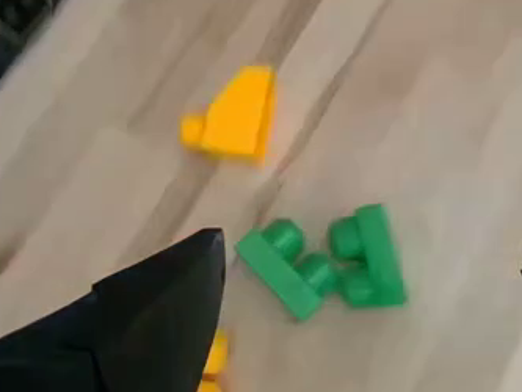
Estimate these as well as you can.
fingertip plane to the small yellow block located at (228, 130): 0.227 m
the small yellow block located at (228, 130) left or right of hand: left
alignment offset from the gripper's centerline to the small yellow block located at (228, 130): left: 0.079 m, down: 0.043 m
